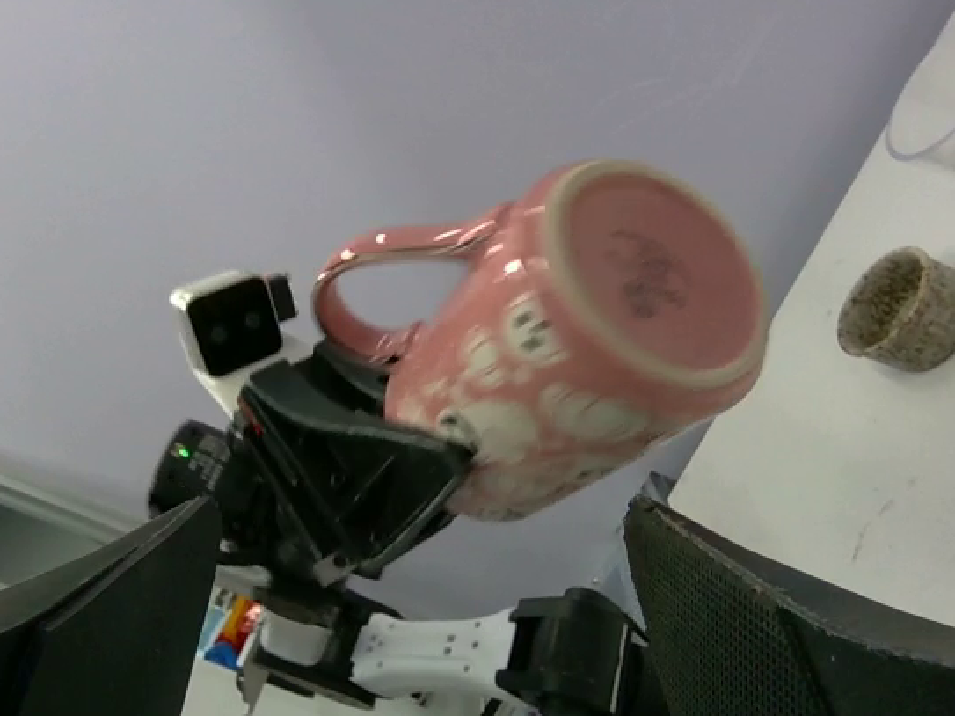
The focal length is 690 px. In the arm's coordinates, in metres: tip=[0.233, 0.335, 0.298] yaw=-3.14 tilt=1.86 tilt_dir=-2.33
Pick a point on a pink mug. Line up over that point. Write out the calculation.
Pink mug: at (600, 328)
Spot straight below the gripper: right of the image
Gap right in the image ≈ 0.052 m (measured parallel to the ground, though from here the point appears left of the landing spot)
Gap up in the image ≈ 0.027 m
Image right, in the arm's axes = (cos(yaw), sin(yaw)) = (cos(-3.14), sin(-3.14)) = (-1.000, -0.002)
Image up, in the arm's axes = (-sin(yaw), cos(yaw)) = (0.002, -1.000)
Move = gap right × image right + gap up × image up = 0.052 × (-1.000, -0.002) + 0.027 × (0.002, -1.000) = (-0.052, -0.027) m
Target = tip + move = (0.233, 0.335) + (-0.052, -0.027) = (0.181, 0.308) m
Distance to move = √((-0.052)² + (-0.027)²) = 0.059 m
Lined up before moving (within 0.02 m)? 0.059 ≥ 0.02, so no
